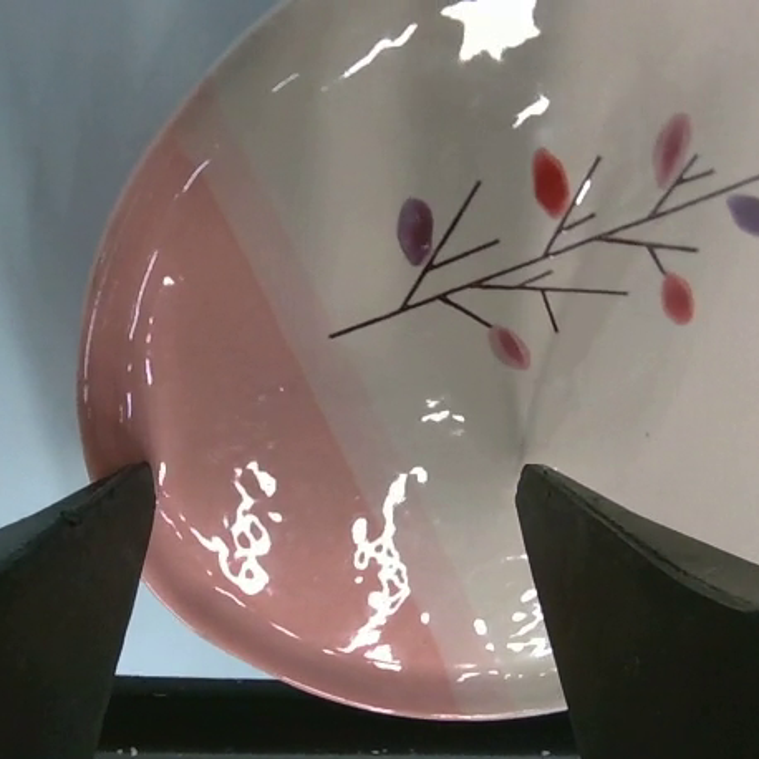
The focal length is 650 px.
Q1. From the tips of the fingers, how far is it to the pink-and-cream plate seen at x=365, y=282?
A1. 4.5 cm

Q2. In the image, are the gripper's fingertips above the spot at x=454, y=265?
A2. no

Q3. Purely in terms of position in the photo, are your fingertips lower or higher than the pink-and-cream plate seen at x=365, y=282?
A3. lower

